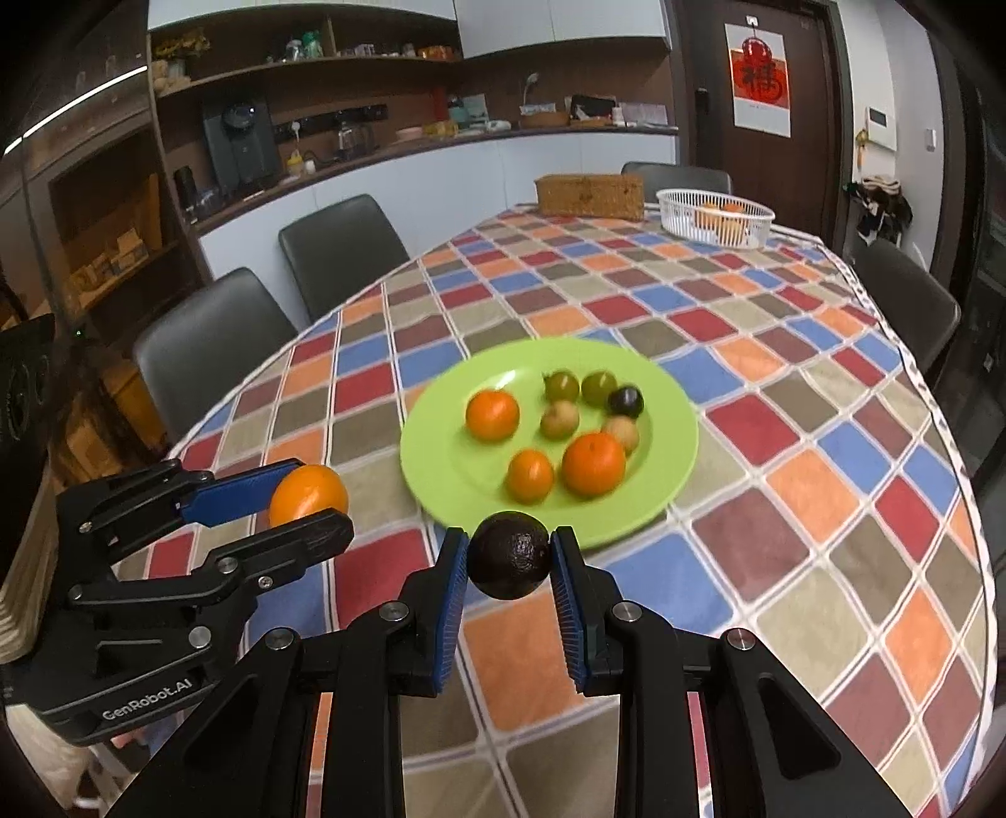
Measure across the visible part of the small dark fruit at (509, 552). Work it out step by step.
Real size ≈ 2.8 cm
Edge pixels: (509, 511), (509, 600)
Size in the image = 600 - 511 = 89 px
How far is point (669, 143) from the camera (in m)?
1.29
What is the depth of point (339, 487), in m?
0.14
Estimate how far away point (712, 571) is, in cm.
19.6
